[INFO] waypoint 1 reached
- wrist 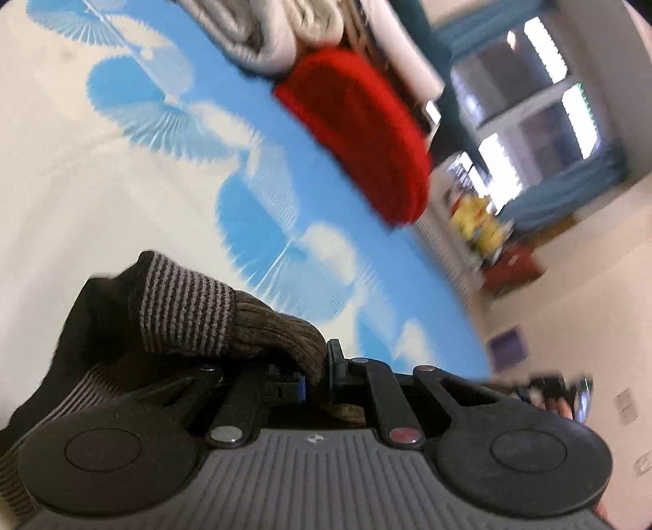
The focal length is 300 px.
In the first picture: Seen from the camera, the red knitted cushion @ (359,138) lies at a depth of 787 millimetres.
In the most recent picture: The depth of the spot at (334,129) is 791 millimetres.
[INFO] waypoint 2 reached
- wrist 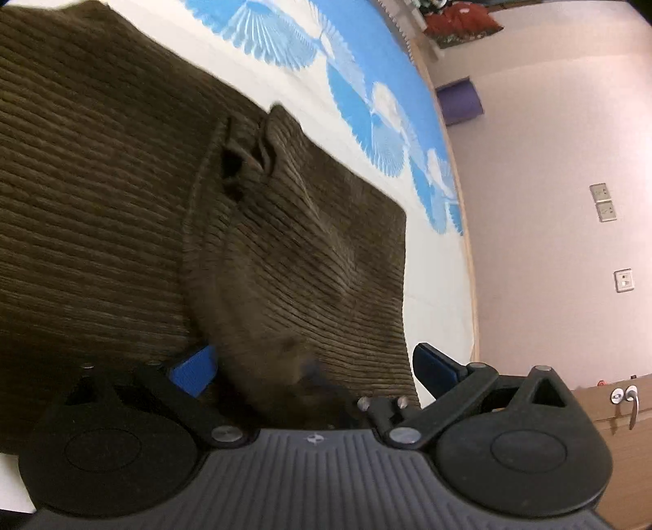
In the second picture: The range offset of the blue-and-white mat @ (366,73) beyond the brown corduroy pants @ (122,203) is 377 millimetres.
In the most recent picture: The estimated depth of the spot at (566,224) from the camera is 945 millimetres.
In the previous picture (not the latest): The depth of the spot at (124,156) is 274 millimetres.
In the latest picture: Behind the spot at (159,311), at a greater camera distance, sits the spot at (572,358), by 719 millimetres.
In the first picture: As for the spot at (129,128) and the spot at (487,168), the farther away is the spot at (487,168).
